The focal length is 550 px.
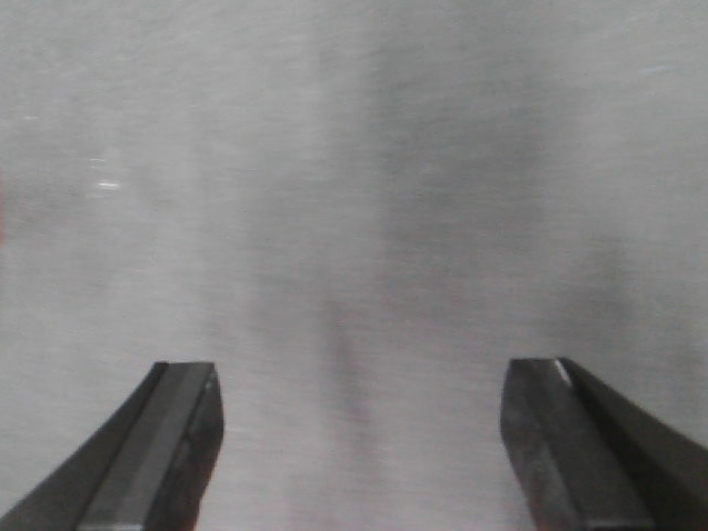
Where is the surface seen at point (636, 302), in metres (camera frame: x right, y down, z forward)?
(0.092, 0.012, 0.181)

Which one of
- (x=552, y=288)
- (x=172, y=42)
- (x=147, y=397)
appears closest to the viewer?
(x=147, y=397)

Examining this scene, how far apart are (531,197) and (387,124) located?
0.06m

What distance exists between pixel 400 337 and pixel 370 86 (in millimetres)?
91

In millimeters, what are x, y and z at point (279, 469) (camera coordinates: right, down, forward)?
(-27, 75, 205)

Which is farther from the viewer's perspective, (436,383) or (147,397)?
(436,383)

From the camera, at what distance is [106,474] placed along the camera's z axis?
7.4 cm

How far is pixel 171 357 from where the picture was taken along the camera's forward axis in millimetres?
212

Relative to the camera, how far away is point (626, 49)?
0.591 feet

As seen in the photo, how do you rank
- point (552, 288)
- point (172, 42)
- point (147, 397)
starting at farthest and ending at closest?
point (172, 42)
point (552, 288)
point (147, 397)

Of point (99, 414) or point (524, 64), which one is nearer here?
point (524, 64)

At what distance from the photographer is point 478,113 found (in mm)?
189

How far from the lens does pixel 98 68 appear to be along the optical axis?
0.21m

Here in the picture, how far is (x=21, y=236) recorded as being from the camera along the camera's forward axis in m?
0.22

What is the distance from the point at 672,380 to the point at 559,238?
2.26 inches

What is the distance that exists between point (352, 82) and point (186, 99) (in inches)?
2.56

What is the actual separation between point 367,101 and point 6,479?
0.21 m

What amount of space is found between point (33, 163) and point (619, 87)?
22.1cm

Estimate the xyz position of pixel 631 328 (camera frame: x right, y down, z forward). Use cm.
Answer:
(9.1, 2.0, 18.1)

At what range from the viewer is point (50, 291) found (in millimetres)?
221

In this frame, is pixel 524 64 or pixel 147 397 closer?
pixel 147 397

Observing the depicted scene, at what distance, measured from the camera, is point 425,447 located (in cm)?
19.5

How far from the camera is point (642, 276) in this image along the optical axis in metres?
0.18
